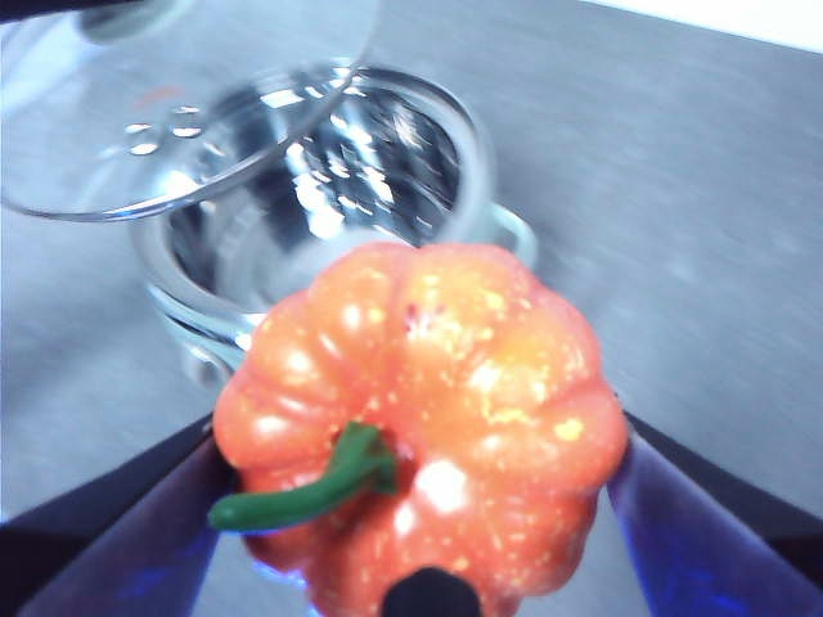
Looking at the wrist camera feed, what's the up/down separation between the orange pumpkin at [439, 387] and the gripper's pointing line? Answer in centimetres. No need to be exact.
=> up: 3
